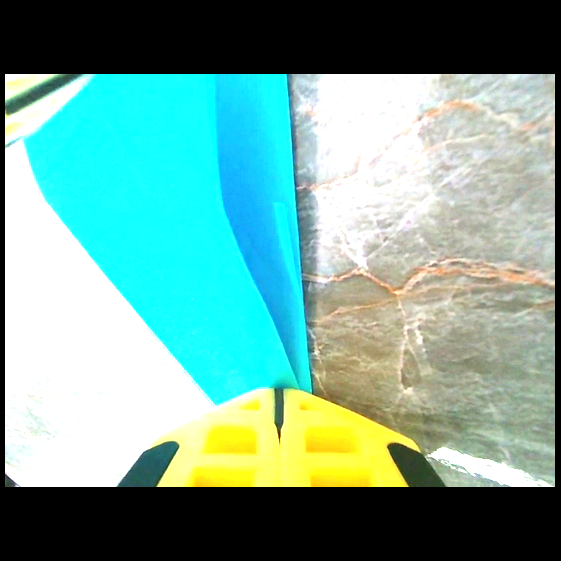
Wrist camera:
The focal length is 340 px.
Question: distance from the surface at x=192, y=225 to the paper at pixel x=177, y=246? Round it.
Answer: 1 cm

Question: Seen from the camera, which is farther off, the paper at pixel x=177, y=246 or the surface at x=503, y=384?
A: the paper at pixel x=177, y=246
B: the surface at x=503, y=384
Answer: A

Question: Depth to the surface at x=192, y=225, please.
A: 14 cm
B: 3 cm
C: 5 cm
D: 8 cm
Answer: D

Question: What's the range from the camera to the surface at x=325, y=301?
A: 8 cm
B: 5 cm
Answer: A

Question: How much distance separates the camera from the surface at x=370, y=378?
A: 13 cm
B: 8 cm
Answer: B

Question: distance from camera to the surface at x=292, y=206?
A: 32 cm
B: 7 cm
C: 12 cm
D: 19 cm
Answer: B

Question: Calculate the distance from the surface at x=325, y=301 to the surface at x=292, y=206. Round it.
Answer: 2 cm

